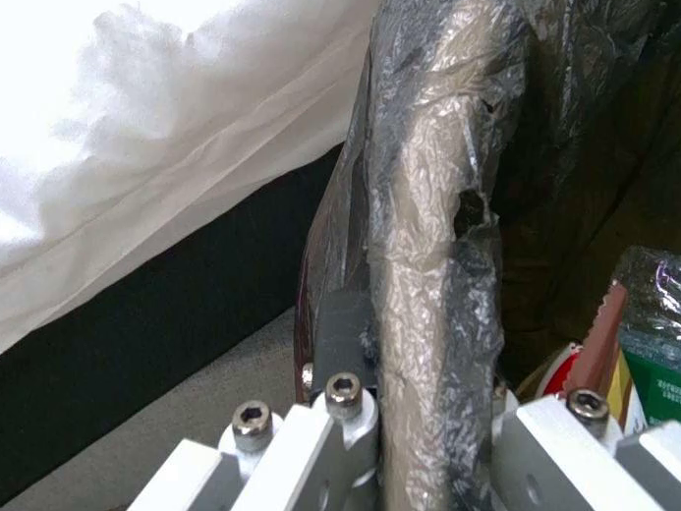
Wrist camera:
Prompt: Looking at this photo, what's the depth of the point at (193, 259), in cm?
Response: About 40.2 cm.

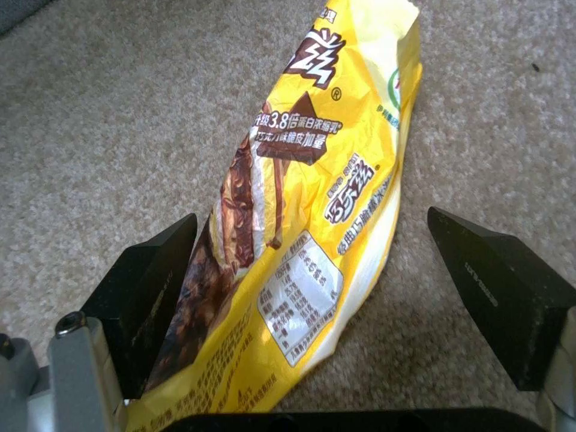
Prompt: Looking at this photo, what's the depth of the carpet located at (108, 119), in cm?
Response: About 17.5 cm.

